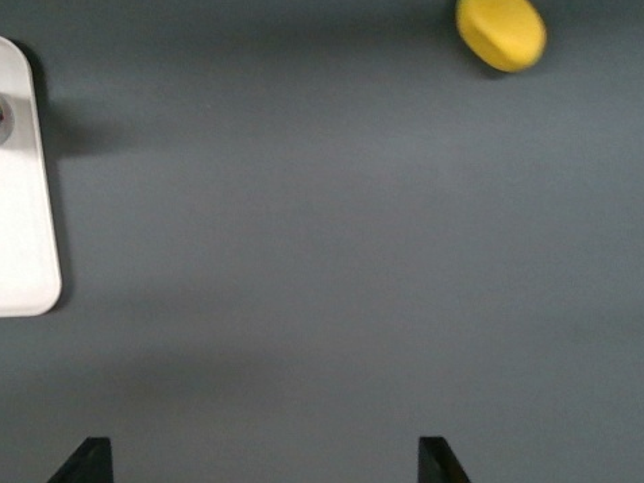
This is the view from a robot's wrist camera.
<question>depth of the surface at x=174, y=219
I need it in centimeters.</question>
<answer>50.6</answer>
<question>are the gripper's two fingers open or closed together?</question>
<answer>they're open, with a wide gap between them.</answer>
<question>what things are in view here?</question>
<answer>there's a rounded yellow object, part of a flat white thing with rounded corners, and two black gripper tips over a grey surface.</answer>
<question>Camera distance of the spot located at x=501, y=26 (centimeters)?</question>
<answer>45.0</answer>
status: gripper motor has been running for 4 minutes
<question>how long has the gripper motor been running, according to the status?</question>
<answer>4 minutes</answer>
<question>Depth estimate for the surface at x=624, y=333, please. I need it in centimeters.</question>
<answer>55.0</answer>
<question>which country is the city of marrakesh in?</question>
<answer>morocco</answer>
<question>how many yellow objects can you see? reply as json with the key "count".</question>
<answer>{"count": 1}</answer>
